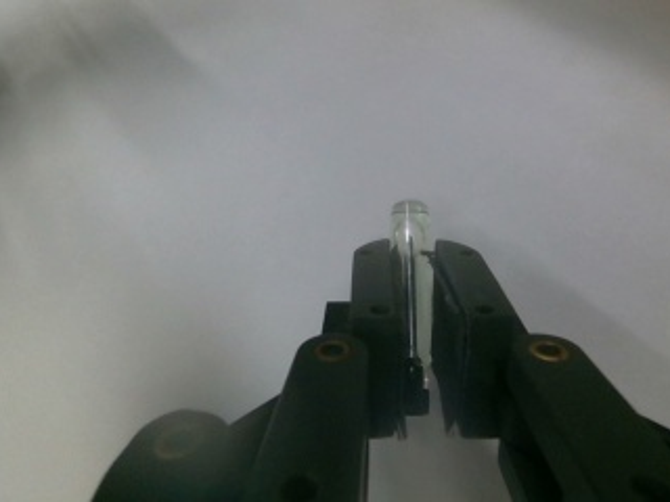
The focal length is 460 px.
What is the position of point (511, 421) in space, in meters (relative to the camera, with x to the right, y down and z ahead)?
(0.027, 0.026, 0.068)

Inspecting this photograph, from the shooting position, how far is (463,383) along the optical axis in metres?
0.073

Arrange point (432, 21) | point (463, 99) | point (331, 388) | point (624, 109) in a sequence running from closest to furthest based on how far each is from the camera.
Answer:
point (331, 388) → point (624, 109) → point (463, 99) → point (432, 21)

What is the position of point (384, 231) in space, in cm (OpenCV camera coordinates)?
(1.6, -0.6, 14.1)

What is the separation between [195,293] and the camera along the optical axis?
5.89 inches

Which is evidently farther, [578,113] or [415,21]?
[415,21]

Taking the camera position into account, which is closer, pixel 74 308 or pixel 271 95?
pixel 74 308

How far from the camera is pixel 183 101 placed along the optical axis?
20.4cm

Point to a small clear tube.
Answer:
[409,224]

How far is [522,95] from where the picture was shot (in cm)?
15.2

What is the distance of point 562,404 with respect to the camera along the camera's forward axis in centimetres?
5.4

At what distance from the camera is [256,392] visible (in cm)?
12.5

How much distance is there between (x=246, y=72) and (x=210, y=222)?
7.9cm

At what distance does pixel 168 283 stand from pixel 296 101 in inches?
3.36

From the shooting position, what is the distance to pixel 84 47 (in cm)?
25.2

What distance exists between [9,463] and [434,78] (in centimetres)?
18.4

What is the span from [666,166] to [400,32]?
11.5cm

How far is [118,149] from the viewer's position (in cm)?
19.9
